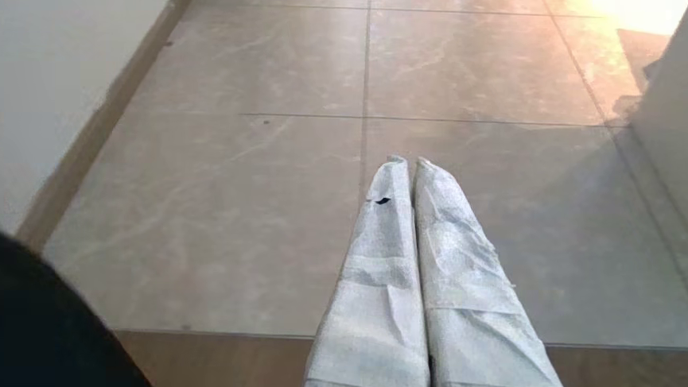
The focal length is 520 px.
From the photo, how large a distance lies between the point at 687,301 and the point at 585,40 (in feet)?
3.170

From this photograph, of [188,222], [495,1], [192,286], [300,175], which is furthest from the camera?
[495,1]

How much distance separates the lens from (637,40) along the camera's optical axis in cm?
157.9

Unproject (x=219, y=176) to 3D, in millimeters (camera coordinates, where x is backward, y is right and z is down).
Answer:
(-1128, -270, -36)

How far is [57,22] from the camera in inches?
40.49

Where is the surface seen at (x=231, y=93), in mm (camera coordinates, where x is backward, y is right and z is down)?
(-1361, -293, -261)

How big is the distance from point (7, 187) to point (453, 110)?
0.971m

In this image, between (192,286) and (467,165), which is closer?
(192,286)

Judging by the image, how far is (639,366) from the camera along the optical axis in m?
0.809

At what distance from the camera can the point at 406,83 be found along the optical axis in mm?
1399

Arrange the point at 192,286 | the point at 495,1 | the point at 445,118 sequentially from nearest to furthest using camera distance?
1. the point at 192,286
2. the point at 445,118
3. the point at 495,1

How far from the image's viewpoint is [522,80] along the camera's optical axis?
1415 mm

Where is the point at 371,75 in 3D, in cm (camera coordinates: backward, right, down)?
(-142.4, 7.4, -32.4)

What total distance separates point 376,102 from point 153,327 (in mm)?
767

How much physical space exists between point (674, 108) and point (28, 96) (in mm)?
1287

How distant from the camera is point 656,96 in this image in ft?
3.785

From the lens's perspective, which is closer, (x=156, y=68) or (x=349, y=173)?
(x=349, y=173)

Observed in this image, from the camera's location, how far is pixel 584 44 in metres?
1.562

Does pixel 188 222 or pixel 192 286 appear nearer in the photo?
pixel 192 286

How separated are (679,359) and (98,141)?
122.2cm

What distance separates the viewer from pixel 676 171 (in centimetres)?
106.9

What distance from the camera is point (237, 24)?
5.347 feet

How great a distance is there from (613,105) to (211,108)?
103.7cm
